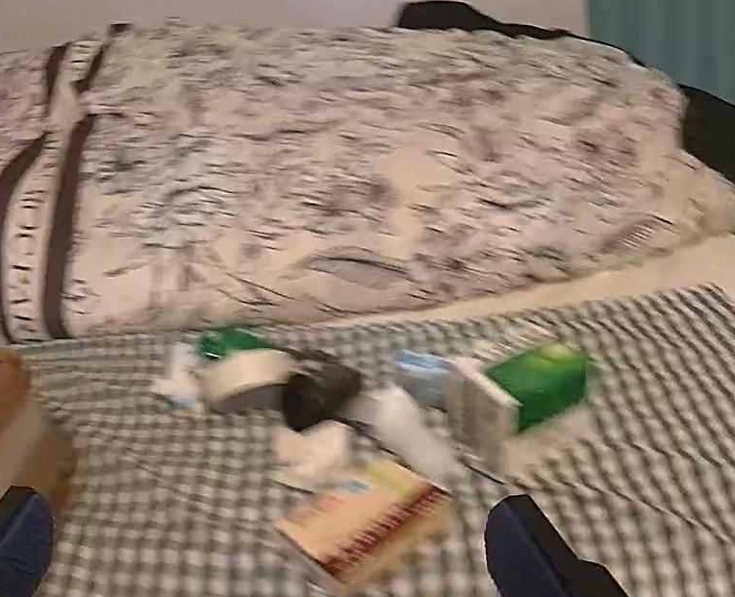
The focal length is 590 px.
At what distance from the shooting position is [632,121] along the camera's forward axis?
30.32 inches

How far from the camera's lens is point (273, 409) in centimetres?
51.8

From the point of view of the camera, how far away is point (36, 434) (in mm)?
383

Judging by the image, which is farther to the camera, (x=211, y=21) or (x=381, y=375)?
(x=211, y=21)

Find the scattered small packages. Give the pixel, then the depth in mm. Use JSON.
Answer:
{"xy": [369, 418], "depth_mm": 472}

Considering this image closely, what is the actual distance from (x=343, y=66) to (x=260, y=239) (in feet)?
1.106

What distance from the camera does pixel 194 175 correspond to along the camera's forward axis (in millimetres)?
674

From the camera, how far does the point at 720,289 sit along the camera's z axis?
0.593m

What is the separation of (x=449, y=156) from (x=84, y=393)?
1.623ft

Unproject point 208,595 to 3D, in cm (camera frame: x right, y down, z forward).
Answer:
(-10.2, 20.0, 35.3)

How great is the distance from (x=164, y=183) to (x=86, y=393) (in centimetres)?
27.1

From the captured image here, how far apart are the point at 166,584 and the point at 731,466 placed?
43.7 centimetres

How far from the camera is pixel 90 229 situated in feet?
2.143

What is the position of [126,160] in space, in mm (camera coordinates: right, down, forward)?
(-304, -183, 705)

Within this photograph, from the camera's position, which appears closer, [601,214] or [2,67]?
[601,214]

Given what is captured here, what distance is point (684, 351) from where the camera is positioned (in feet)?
1.723

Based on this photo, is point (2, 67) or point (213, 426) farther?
point (2, 67)

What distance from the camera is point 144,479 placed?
17.71 inches
